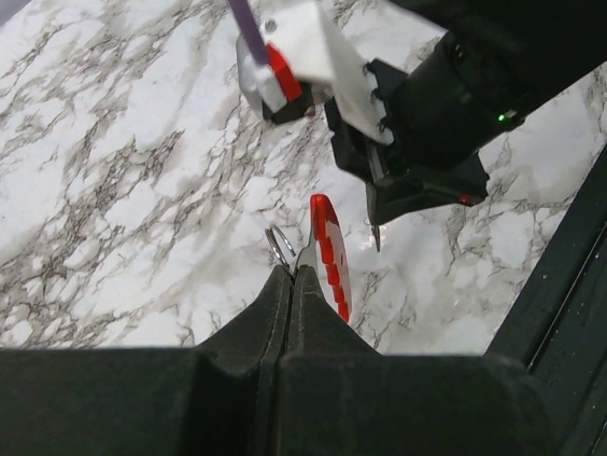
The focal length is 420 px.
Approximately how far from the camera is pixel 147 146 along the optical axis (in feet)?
1.535

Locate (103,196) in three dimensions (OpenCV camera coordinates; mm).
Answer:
(-213, -33, 452)

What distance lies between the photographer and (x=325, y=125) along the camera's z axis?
1.475ft

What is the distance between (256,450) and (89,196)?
45.6 centimetres

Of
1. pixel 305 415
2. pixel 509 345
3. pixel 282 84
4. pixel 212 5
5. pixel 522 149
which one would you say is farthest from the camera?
pixel 212 5

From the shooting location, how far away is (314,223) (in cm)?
18.8

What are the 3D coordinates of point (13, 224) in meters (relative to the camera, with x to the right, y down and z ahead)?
(-0.310, -0.004, 0.453)

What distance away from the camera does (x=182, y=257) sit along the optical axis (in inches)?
16.44

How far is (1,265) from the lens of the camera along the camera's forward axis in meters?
0.438

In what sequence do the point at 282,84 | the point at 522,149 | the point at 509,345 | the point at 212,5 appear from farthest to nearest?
the point at 212,5 → the point at 522,149 → the point at 509,345 → the point at 282,84

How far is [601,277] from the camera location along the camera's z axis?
1.197 ft

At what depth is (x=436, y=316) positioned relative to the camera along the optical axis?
0.370 metres

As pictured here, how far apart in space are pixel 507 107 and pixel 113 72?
474mm

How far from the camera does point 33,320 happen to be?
1.355 ft

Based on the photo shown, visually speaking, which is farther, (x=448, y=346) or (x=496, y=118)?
(x=448, y=346)

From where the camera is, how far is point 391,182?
213 mm

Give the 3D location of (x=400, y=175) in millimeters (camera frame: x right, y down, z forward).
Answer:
(50, -27, 215)

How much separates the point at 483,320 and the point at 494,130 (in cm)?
21.1

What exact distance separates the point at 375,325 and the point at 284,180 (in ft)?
0.553

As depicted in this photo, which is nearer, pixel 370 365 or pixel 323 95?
pixel 370 365

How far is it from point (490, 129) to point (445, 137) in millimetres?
22

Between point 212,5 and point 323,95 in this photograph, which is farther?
point 212,5

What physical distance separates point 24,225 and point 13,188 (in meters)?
0.052
